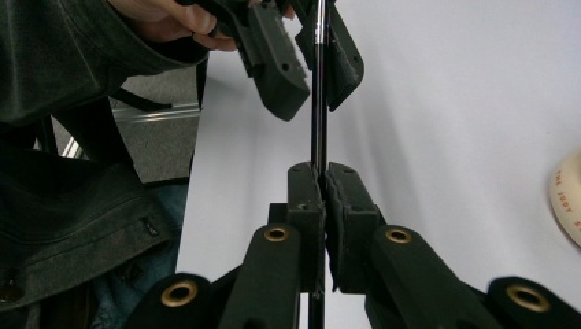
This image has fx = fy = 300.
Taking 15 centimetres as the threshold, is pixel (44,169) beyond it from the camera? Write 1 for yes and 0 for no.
1
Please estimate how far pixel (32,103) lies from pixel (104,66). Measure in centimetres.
approximately 7.1 centimetres
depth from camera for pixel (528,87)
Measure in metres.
approximately 0.276 metres
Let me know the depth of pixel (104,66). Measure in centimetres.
approximately 26.0 centimetres
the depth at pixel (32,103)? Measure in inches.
approximately 10.2 inches
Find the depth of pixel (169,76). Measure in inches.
approximately 54.0 inches
